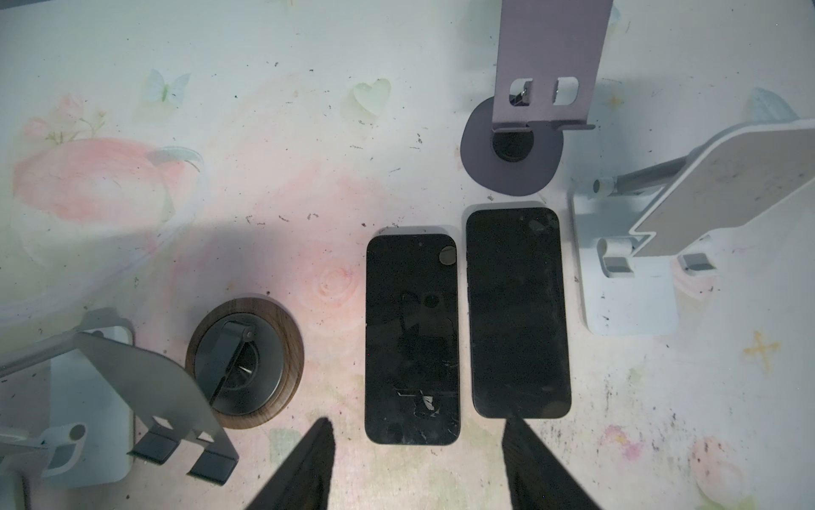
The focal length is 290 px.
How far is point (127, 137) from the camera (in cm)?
26.9
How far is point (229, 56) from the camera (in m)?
0.274
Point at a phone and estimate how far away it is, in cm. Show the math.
Location: (411, 268)
Opposite edges: (365, 339), (457, 339)
Apparent span = 457 - 365 = 92 px
Physical span ≈ 7.2 cm
Depth = focal length * physical span / apparent span = 290 * 7.2 / 92 = 22.7 cm
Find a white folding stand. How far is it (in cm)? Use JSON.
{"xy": [646, 215], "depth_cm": 15.5}
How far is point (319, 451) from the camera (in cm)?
8.1
